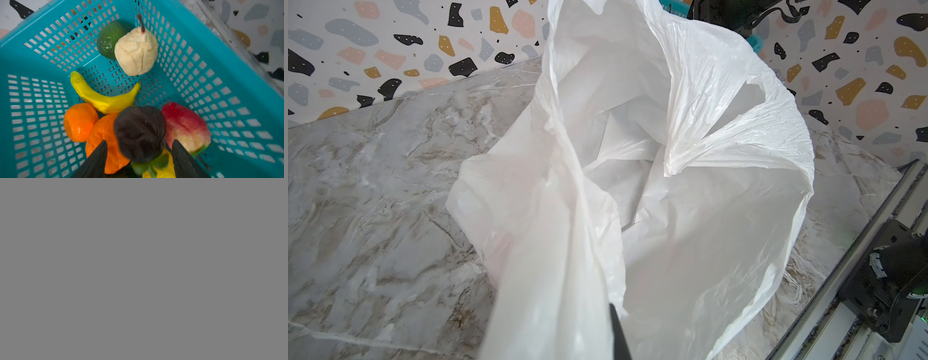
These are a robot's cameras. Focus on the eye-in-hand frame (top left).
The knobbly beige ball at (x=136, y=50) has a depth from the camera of 138 mm.
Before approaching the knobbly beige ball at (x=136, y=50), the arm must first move 2 mm left and 68 mm up.
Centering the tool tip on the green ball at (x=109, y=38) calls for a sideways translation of 52 mm left.
